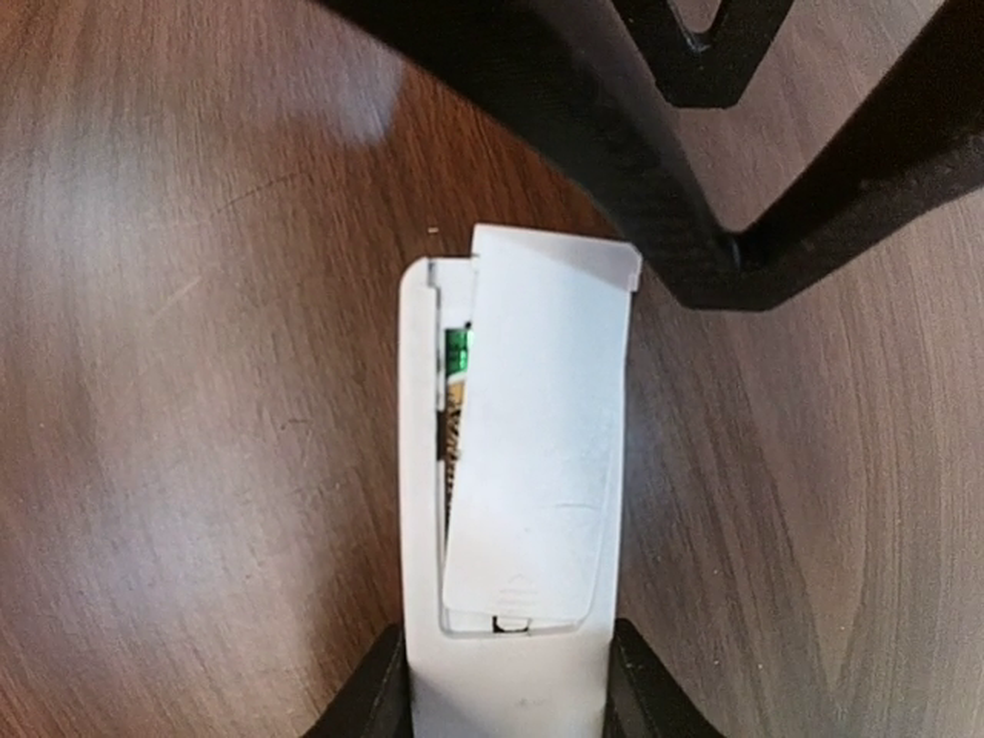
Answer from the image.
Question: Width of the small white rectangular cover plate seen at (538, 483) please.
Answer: Around 2.4 centimetres across.

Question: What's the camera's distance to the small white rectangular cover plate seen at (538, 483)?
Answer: 7.7 centimetres or so.

